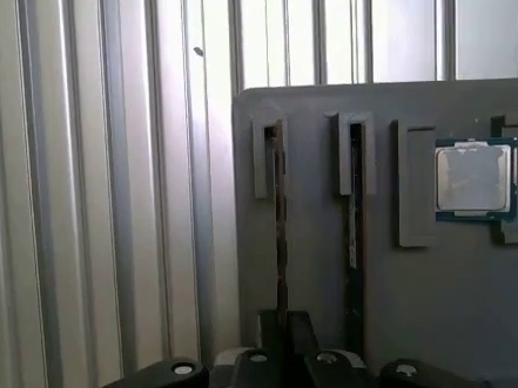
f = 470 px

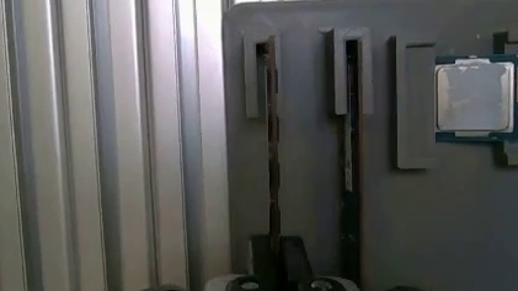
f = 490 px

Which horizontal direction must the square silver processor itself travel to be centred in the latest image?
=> left
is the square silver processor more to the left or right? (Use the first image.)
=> right
